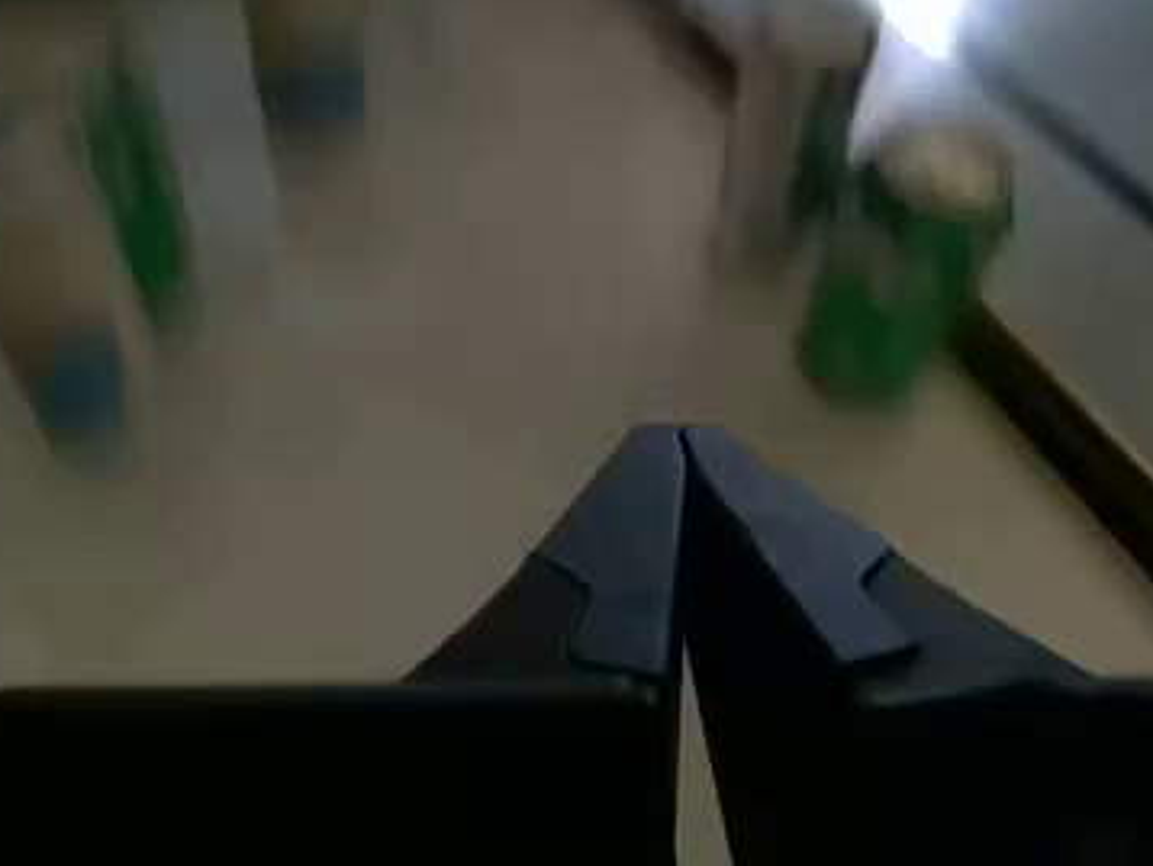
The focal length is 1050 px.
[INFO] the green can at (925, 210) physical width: 6.5 cm
